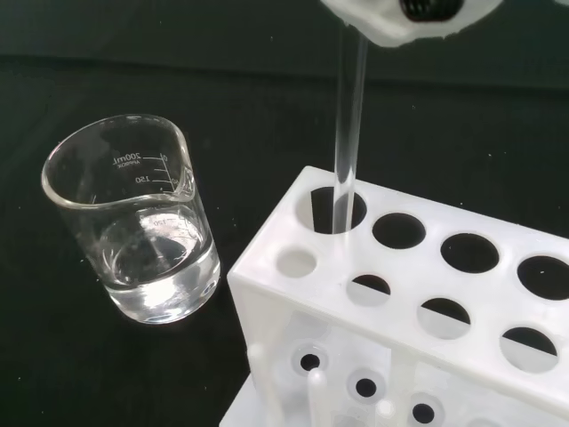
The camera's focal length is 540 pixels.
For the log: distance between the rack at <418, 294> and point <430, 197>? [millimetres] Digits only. 169
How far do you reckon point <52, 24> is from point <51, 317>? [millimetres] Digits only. 382
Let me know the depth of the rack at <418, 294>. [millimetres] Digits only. 201
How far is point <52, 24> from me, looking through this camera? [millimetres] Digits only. 579
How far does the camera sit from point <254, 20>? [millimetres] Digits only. 545
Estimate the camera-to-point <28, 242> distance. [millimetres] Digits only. 365
